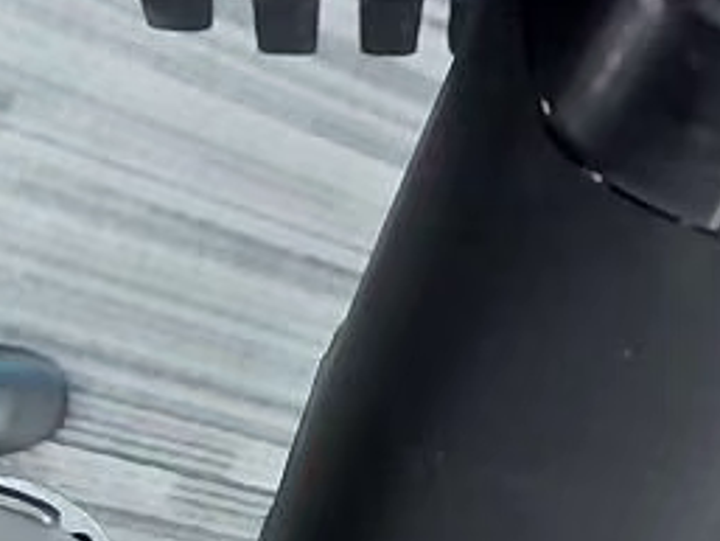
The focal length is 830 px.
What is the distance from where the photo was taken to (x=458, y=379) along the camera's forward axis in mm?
59

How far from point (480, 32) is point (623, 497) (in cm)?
3.3

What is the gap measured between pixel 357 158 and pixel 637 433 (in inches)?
22.50

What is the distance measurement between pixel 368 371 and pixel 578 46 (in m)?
0.029

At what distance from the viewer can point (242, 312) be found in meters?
0.602

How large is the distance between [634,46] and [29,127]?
0.558m

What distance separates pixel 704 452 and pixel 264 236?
1.823ft

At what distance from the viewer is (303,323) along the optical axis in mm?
615

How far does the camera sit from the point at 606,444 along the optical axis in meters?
0.057

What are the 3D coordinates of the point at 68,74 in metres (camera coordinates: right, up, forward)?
(-0.192, 0.130, 0.552)

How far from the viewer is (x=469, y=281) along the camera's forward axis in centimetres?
5.7

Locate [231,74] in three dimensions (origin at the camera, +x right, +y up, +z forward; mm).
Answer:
(-92, 139, 586)

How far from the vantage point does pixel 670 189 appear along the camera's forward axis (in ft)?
0.161

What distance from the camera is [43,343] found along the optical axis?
1.853ft

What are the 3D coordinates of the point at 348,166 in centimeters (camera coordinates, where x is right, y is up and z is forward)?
(-0.9, 7.8, 61.7)

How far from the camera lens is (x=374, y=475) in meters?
0.065

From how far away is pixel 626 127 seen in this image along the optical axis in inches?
1.91

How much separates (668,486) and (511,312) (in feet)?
0.052
